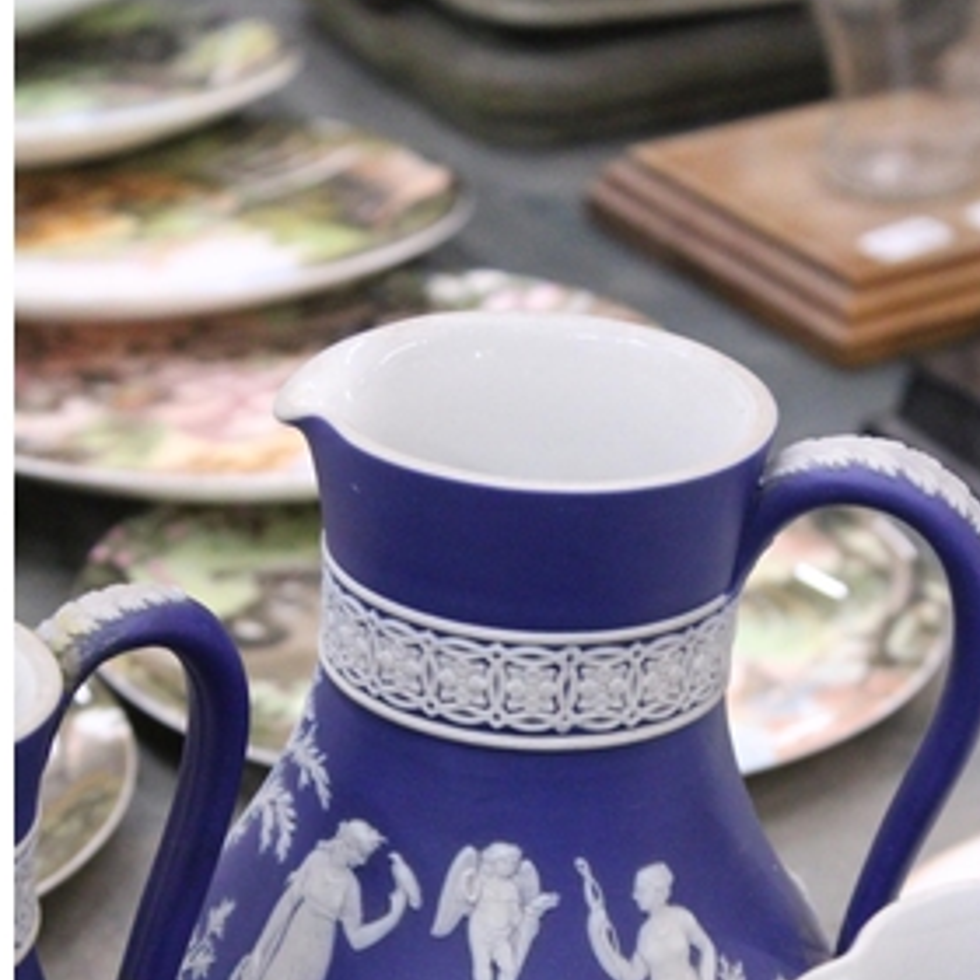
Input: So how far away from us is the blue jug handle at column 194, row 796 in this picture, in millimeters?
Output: 684
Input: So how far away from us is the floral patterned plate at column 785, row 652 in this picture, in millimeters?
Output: 1009
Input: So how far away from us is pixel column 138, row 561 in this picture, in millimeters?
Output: 1037
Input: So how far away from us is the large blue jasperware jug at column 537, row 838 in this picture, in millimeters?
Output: 653
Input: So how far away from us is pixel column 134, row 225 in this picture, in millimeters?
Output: 1231
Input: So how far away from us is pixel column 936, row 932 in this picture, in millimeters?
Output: 617
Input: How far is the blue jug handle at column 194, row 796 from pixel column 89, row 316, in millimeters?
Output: 481
